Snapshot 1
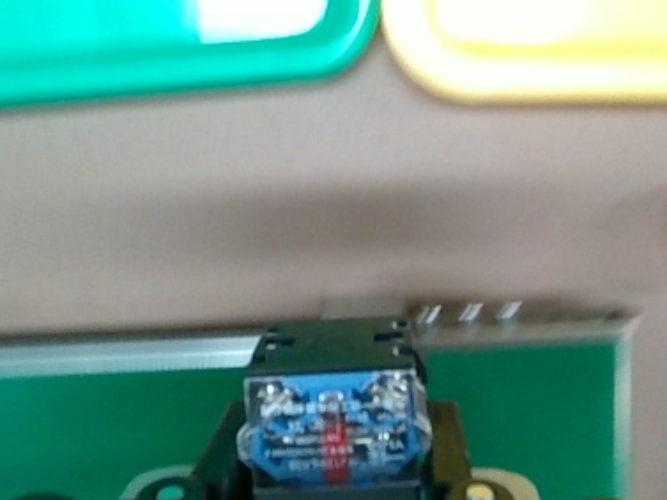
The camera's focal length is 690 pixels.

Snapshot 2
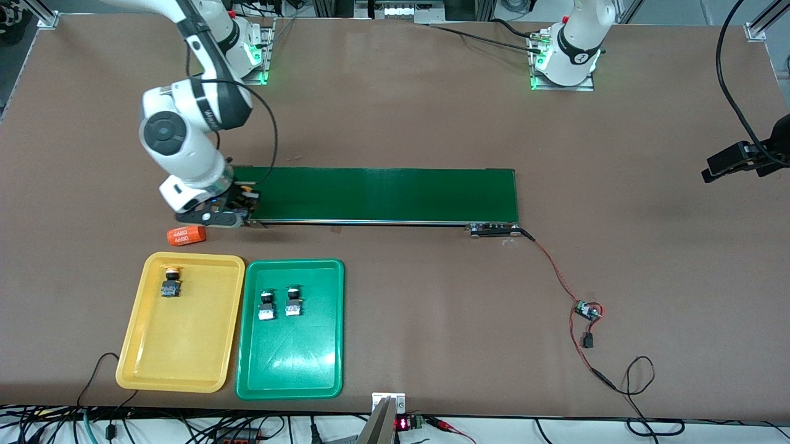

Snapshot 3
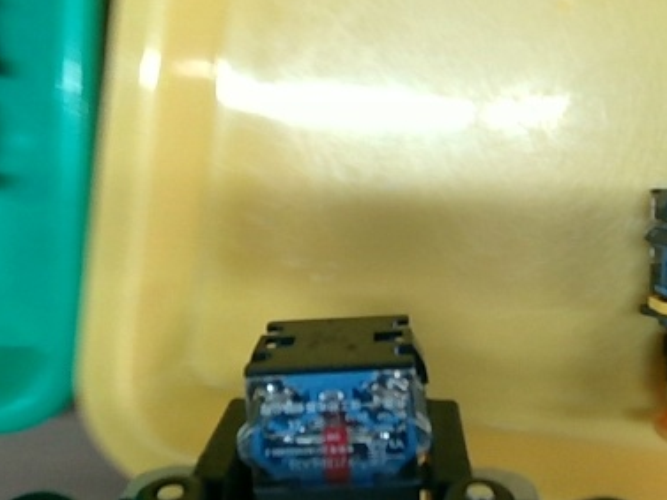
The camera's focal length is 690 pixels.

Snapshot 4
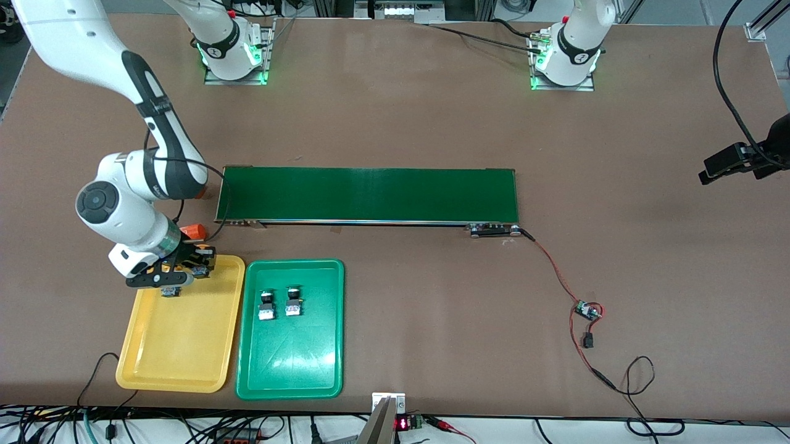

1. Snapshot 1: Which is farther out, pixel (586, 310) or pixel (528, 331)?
Pixel (586, 310).
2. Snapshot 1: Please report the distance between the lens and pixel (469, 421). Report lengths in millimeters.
246 mm.
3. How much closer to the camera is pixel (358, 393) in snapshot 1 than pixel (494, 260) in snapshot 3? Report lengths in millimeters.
90 mm.
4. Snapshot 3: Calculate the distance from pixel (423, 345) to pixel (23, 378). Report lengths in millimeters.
129 mm.
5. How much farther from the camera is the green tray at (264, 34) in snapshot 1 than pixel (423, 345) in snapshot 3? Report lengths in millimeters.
55 mm.
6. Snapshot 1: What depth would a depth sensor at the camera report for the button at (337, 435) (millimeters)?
136 mm.
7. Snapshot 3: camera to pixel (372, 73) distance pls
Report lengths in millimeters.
220 mm.
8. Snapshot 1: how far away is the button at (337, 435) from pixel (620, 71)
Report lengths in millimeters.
199 mm.
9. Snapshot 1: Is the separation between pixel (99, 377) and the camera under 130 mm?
No.
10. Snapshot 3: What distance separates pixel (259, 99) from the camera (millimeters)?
226 mm.
